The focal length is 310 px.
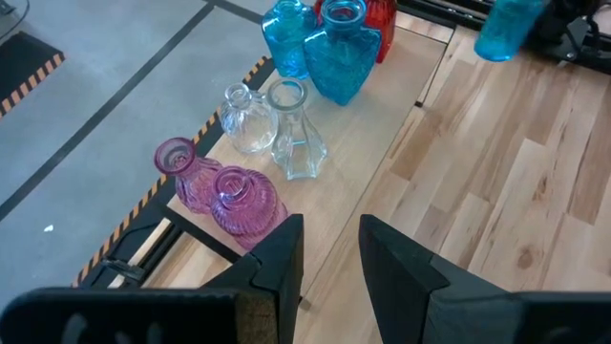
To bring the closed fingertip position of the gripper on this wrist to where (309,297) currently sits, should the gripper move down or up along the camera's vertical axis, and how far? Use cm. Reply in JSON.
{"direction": "down", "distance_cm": 16.2}

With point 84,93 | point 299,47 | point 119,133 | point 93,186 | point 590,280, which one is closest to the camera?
point 299,47

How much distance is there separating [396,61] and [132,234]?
1.374m

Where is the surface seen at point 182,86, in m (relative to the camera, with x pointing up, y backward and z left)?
(0.494, -1.728, 0.700)

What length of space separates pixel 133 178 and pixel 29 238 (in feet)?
1.729

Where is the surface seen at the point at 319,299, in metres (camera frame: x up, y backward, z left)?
(-0.183, -0.453, -0.017)

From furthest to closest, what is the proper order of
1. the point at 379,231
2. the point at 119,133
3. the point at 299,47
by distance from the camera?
the point at 119,133
the point at 299,47
the point at 379,231

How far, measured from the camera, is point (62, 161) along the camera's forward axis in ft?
5.214

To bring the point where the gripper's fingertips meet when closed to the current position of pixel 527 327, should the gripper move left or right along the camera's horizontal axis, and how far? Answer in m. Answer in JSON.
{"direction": "right", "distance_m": 0.017}

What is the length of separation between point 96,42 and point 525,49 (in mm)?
2282

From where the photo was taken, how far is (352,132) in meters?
0.393

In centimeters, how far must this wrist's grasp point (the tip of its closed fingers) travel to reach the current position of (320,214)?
24.5

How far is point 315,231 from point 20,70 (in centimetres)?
243.0

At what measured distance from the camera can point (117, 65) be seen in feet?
6.031

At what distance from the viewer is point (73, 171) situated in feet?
5.116

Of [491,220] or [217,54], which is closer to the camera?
[491,220]

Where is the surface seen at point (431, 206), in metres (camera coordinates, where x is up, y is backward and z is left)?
(-0.052, -0.495, -0.198)

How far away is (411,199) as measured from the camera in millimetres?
503

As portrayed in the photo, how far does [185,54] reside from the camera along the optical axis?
1827 mm

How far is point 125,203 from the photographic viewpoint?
1465 mm

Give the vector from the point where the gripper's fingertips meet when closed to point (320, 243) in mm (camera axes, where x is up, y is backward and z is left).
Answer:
(-56, -231, -4)

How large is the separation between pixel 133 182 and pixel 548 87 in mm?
1620

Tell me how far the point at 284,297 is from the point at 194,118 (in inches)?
67.36

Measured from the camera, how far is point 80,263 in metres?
1.356

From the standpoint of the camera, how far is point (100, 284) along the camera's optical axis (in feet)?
4.300

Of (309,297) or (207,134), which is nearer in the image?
(309,297)
